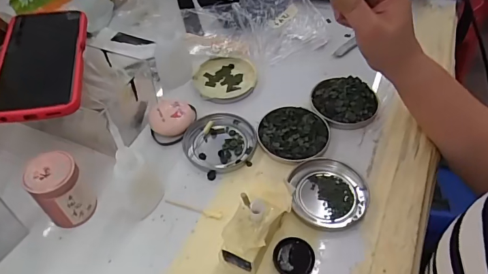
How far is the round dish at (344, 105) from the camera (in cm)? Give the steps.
Opposite edges: (310, 102), (378, 102)
Real size ≈ 8.1 cm
Size in the image = 378 - 310 = 68 px
Focal length ≈ 380 px
Distance from the camera = focal length · real size / size in the image = 380 · 8.1 / 68 = 45.3 cm
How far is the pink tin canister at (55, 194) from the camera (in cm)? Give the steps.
Opposite edges: (38, 155), (81, 224)
Real size ≈ 7.5 cm
Size in the image = √((81 - 38)² + (224 - 155)²) = 81 px
Distance from the camera = focal length · real size / size in the image = 380 · 7.5 / 81 = 35.2 cm
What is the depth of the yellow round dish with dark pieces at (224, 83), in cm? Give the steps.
Opposite edges: (192, 80), (257, 80)
Real size ≈ 8.3 cm
Size in the image = 257 - 192 = 65 px
Distance from the camera = focal length · real size / size in the image = 380 · 8.3 / 65 = 48.5 cm
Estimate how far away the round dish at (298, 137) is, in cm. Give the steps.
Opposite edges: (257, 134), (330, 134)
Real size ≈ 8.1 cm
Size in the image = 330 - 257 = 73 px
Distance from the camera = focal length · real size / size in the image = 380 · 8.1 / 73 = 42.2 cm
